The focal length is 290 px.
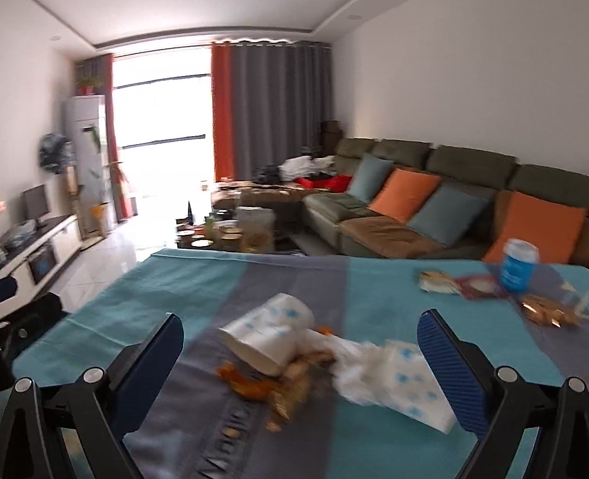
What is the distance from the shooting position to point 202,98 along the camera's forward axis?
370.1 cm

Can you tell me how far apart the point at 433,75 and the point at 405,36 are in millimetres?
585

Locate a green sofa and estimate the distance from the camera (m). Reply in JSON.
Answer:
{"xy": [471, 166], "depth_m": 1.509}

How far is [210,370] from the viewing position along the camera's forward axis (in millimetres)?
260

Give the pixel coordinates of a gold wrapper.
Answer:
(548, 314)

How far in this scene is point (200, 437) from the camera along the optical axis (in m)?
0.18

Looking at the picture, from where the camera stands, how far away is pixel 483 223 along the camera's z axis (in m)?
1.33

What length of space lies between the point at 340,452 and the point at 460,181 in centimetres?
178.8

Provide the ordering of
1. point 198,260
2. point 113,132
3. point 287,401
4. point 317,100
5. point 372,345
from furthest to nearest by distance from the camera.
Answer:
point 317,100 → point 113,132 → point 198,260 → point 372,345 → point 287,401

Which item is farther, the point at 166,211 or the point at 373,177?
the point at 166,211

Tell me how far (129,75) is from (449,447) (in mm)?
4607

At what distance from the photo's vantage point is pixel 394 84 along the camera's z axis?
7.810 ft

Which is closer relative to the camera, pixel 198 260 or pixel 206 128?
pixel 198 260

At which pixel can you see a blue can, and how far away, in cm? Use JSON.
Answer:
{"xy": [518, 270], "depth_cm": 34.2}

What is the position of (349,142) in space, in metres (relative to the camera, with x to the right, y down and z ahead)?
(0.595, -1.054, 2.980)

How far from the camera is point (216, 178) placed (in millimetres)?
3655

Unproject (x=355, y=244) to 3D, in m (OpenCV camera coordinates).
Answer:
(0.358, 0.029, 1.670)

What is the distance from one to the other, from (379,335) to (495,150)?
5.918 feet

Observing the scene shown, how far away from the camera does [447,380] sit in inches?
3.10

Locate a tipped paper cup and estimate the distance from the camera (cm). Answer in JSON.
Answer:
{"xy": [269, 340], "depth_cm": 25.6}

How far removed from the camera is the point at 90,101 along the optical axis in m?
2.50
